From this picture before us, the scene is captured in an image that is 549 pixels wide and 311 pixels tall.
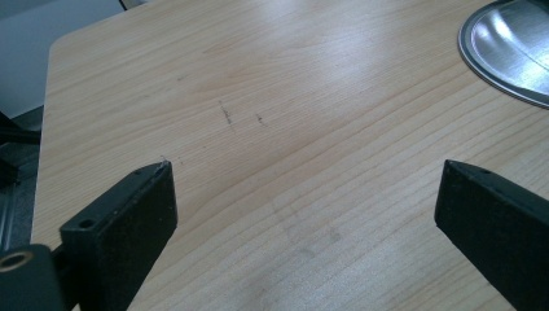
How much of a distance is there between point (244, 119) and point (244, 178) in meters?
0.052

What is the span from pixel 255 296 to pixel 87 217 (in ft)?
0.323

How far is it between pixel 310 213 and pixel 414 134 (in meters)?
0.085

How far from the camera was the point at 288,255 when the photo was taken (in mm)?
148

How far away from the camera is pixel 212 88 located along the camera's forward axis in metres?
0.244

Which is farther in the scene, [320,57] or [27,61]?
[27,61]

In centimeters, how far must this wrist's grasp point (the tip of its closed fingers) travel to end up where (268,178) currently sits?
6.7

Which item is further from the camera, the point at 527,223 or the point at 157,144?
the point at 157,144

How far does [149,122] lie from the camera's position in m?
0.232

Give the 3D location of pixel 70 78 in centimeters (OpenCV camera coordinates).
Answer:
(-21.9, -8.3, 29.9)

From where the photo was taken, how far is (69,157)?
0.225 metres

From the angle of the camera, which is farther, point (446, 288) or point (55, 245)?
point (55, 245)

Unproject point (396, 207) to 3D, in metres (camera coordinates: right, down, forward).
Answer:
(0.066, 0.028, 0.152)

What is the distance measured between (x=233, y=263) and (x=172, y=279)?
3.4 centimetres

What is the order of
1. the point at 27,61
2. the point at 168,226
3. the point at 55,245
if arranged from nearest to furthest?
the point at 168,226
the point at 55,245
the point at 27,61

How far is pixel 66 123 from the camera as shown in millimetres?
252

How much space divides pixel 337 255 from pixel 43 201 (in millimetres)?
209

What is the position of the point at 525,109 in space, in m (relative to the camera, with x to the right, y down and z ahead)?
(0.156, -0.029, 0.173)

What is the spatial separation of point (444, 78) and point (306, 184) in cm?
13.1

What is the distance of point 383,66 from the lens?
0.220 m

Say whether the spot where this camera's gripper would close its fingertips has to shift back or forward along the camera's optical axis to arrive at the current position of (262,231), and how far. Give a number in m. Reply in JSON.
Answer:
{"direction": "forward", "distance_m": 0.045}

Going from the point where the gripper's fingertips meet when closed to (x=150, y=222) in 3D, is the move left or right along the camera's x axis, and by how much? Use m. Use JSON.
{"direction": "left", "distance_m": 0.046}

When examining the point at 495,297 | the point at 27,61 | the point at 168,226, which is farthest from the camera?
the point at 27,61

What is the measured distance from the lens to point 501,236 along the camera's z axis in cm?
6.8

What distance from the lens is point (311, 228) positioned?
0.154 m

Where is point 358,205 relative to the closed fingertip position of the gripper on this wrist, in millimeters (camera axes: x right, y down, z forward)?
(37, 20, 43)

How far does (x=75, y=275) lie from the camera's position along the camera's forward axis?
0.062 meters
